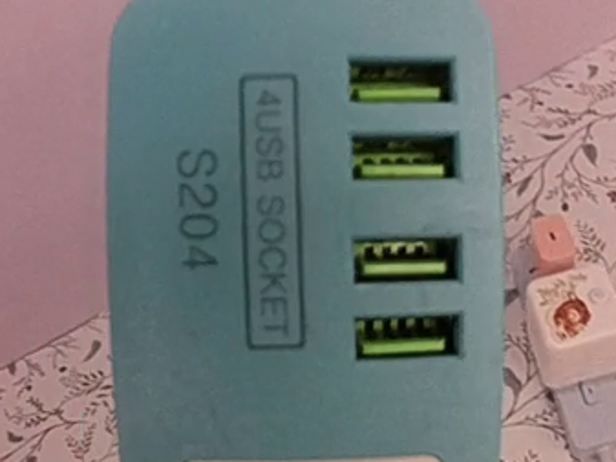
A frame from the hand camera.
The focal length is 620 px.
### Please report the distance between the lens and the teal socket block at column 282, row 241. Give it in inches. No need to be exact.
3 in

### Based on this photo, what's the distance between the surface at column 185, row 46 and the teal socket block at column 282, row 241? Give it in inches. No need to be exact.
1 in

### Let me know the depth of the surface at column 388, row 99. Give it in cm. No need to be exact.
8 cm

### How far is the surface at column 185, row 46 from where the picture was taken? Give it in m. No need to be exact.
0.07 m

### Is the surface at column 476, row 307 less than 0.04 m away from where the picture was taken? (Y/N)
N

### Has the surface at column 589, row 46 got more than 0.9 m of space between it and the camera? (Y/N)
N

